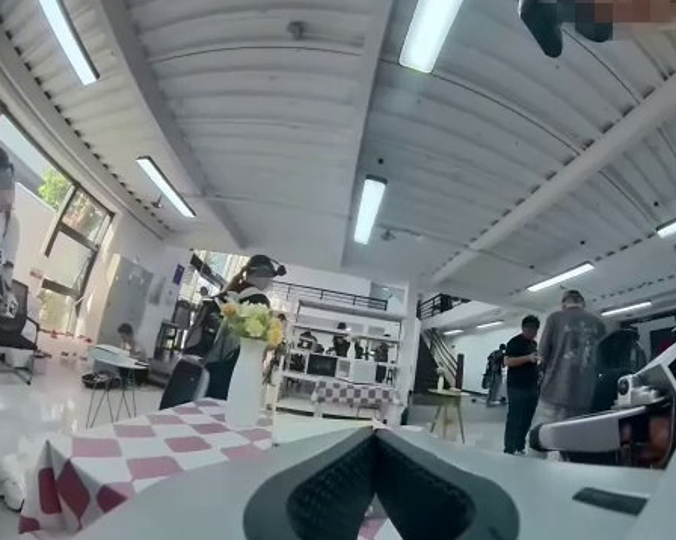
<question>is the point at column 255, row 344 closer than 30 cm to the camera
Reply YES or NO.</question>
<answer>NO</answer>
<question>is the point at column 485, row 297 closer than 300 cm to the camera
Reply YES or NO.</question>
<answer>NO</answer>
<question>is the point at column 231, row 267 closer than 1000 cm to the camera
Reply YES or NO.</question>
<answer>YES</answer>
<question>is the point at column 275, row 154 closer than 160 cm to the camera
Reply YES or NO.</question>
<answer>NO</answer>
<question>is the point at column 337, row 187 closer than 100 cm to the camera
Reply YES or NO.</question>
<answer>NO</answer>
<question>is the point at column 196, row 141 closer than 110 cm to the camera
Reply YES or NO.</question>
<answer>NO</answer>
